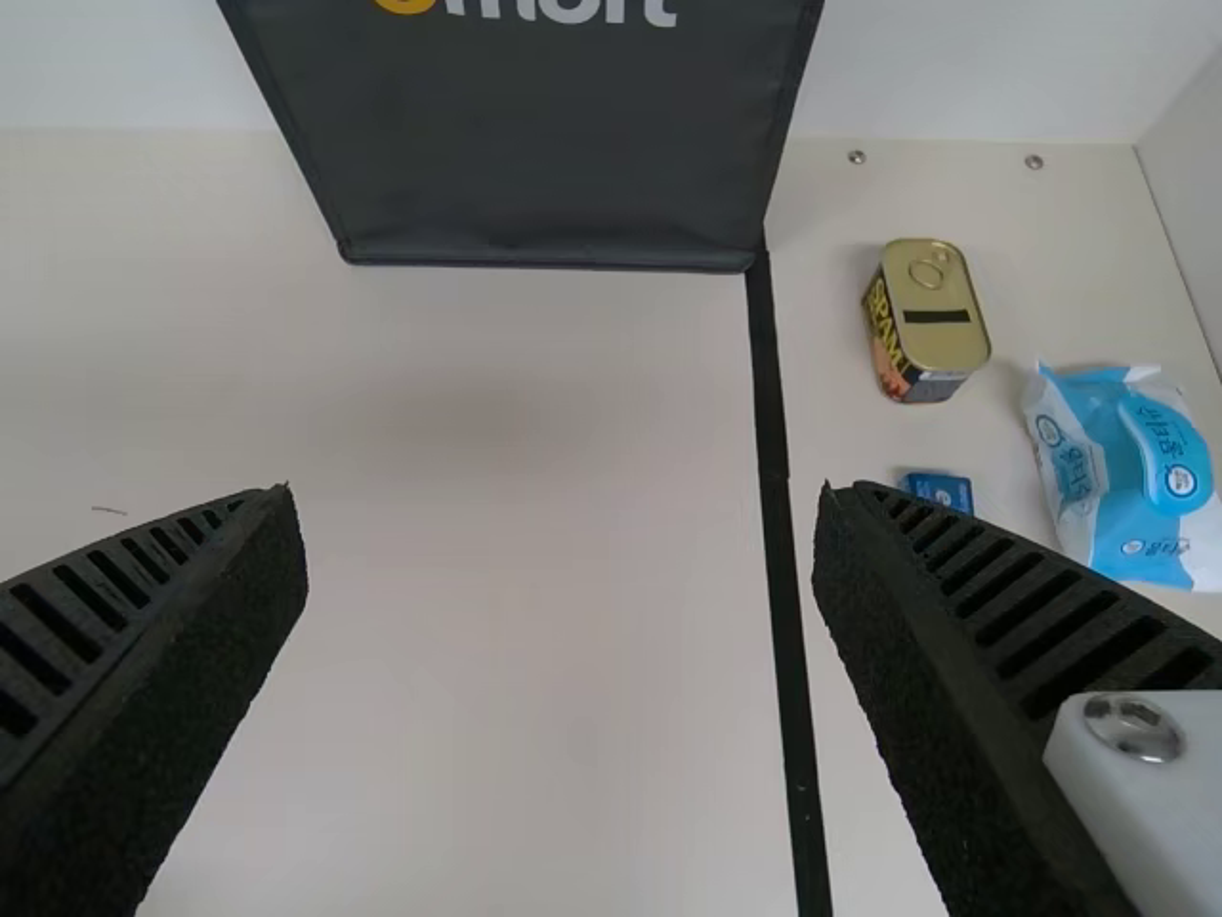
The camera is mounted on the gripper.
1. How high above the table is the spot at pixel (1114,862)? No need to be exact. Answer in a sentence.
The spot at pixel (1114,862) is 37 centimeters above the table.
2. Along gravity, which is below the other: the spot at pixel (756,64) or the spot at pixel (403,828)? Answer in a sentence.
Of the spot at pixel (756,64) and the spot at pixel (403,828), the spot at pixel (403,828) is lower.
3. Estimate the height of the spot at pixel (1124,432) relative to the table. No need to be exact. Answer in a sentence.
Relative to the table, the height of the spot at pixel (1124,432) is 6 centimeters.
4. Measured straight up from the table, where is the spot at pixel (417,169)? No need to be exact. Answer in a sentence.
The spot at pixel (417,169) is 8 centimeters above the table.
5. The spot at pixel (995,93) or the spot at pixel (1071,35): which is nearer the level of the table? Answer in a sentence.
The one that's lower is the spot at pixel (995,93).
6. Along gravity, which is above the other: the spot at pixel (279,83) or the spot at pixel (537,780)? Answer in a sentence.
Of the spot at pixel (279,83) and the spot at pixel (537,780), the spot at pixel (279,83) is higher.
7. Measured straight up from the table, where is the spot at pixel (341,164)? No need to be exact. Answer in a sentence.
The spot at pixel (341,164) is 9 centimeters above the table.
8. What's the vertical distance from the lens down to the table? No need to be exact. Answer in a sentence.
The camera is 43 centimeters above the table.
